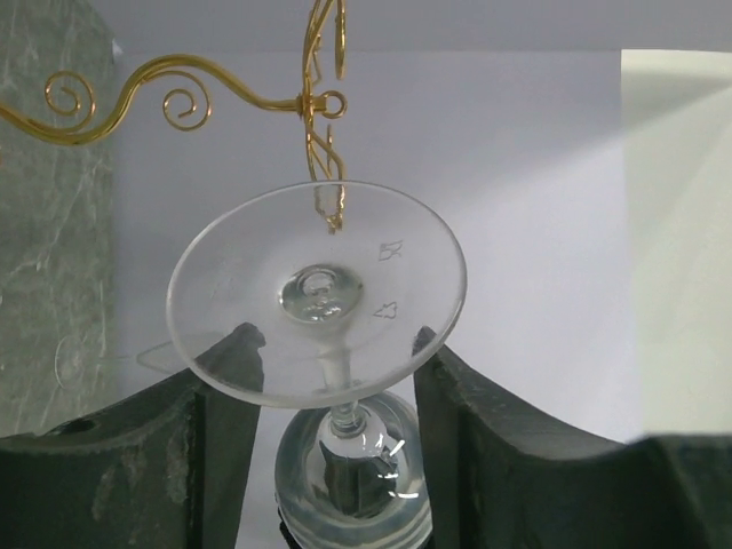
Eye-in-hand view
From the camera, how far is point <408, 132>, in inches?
Close to 33.6 in.

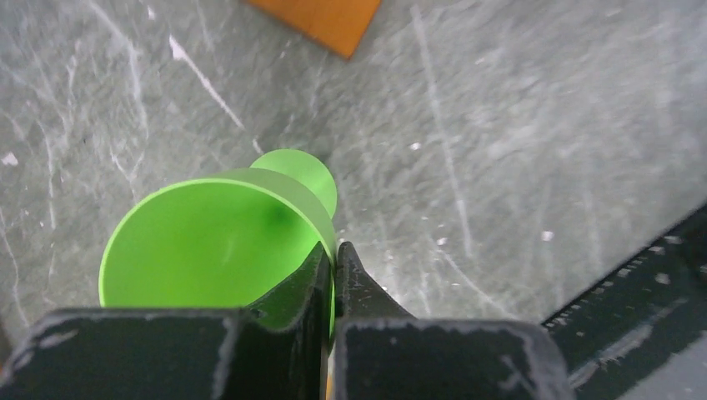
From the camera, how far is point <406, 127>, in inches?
Close to 13.0 in.

